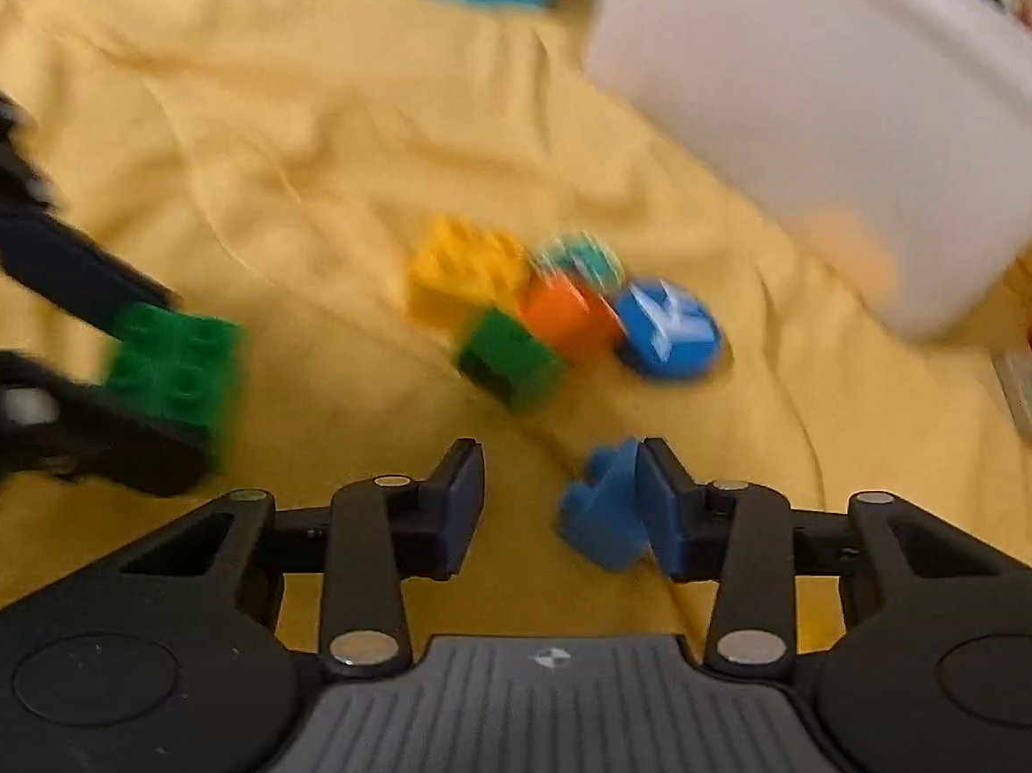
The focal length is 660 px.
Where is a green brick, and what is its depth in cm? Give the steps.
Position in the image: (498, 355)
Opposite edges: (485, 388), (530, 334)
Size in the image = √((530 − 485)² + (388 − 334)²) = 70 px
Actual size ≈ 1.9 cm
Distance from the camera = focal length × actual size ÷ size in the image = 660 × 1.9 ÷ 70 = 17.9 cm
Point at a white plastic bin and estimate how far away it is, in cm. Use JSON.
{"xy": [808, 51], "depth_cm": 25.8}
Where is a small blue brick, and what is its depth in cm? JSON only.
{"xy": [602, 526], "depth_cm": 15.6}
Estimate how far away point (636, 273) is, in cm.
24.1
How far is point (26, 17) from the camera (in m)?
0.228
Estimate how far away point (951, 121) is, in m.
0.225
